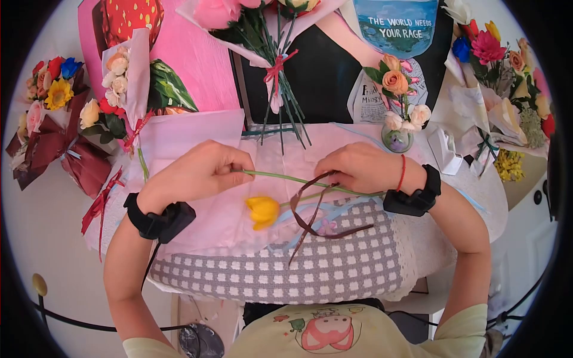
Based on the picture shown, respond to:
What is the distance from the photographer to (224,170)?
8.46 inches

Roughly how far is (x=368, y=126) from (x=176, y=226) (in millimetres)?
429

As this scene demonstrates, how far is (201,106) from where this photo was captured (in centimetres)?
34.5

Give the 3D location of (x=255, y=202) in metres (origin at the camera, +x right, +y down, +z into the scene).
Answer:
(-0.040, 0.040, 0.260)

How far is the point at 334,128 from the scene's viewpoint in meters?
0.372

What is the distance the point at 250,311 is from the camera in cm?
37.9

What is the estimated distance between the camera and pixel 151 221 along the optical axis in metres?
0.160

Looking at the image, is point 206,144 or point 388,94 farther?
point 388,94

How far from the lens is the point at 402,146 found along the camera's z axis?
32.6 cm

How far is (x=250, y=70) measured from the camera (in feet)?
1.059

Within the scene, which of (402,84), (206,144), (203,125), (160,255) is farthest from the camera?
(203,125)

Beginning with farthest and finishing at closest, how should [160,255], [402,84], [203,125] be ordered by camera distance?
[203,125] → [160,255] → [402,84]

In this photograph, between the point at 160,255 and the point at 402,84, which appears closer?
the point at 402,84

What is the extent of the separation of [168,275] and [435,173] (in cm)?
42.0

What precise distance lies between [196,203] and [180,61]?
27.4cm

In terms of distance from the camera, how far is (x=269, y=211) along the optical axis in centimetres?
25.6

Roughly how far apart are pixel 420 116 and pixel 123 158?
77.0 cm

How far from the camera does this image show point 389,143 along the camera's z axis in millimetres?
341

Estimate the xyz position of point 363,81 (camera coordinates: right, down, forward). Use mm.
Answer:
(163, -191, 312)

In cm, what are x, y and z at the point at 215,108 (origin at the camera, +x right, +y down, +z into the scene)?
(-14.0, -13.9, 34.6)

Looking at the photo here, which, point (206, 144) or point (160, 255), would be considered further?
point (160, 255)

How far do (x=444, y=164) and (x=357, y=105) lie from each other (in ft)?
0.800

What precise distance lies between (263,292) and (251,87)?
0.371 meters
